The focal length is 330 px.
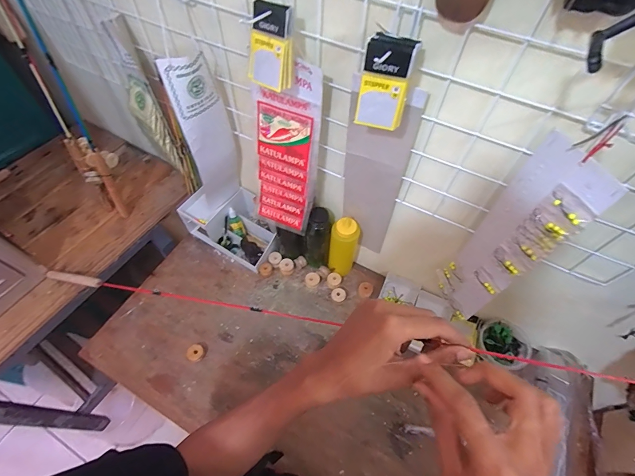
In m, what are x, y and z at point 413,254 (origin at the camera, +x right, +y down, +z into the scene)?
(0.205, 0.035, 0.705)

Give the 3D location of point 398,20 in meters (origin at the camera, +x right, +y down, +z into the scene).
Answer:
(0.094, -0.253, 0.383)

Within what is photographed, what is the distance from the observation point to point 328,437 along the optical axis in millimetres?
636

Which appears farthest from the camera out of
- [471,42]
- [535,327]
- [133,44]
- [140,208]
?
[140,208]

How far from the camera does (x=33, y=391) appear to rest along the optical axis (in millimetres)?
1248

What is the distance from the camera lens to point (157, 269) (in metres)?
0.81

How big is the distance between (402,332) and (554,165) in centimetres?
27.6

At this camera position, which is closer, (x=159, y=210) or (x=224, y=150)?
(x=224, y=150)

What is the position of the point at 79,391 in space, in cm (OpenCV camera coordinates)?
(-71.5, 46.1, 99.1)

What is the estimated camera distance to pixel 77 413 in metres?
0.94

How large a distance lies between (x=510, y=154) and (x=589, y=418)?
1.895ft

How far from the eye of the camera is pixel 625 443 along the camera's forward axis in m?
0.69

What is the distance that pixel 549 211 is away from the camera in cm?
39.8

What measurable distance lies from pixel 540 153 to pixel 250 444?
46.2 centimetres

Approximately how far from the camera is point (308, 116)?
1.677 ft

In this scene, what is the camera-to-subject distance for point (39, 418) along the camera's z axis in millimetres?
795

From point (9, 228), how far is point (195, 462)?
74.1 centimetres

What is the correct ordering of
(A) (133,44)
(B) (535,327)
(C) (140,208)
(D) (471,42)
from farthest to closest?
(C) (140,208) → (B) (535,327) → (A) (133,44) → (D) (471,42)

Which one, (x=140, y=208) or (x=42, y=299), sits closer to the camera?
(x=42, y=299)

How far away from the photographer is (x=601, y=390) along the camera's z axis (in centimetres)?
72.5

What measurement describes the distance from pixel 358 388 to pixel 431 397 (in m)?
0.06

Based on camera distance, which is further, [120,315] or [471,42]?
[120,315]

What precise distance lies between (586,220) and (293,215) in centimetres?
46.7
